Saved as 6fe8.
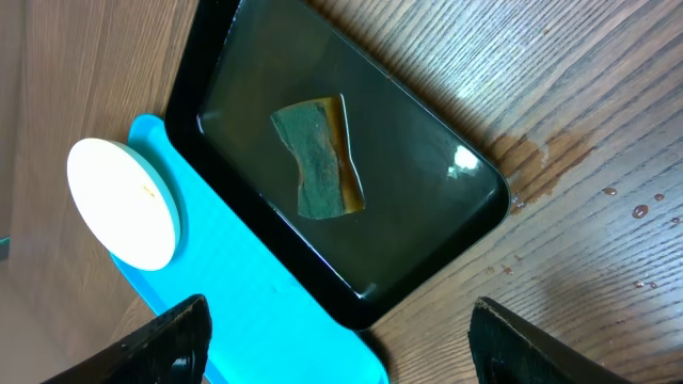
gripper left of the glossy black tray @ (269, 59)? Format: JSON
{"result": false}

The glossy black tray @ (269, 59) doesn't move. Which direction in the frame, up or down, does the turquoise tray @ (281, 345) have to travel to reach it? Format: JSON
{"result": "up"}

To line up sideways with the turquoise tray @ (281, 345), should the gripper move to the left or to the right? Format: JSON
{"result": "left"}

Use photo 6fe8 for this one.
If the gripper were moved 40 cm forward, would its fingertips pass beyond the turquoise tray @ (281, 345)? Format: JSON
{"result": true}

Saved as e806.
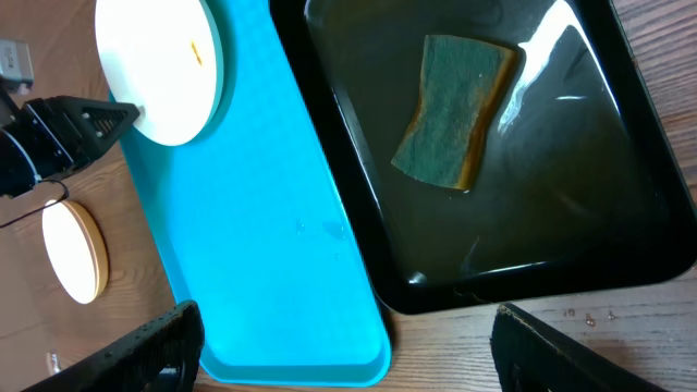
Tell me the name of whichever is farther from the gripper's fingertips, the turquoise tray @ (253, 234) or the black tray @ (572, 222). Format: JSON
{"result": "turquoise tray"}

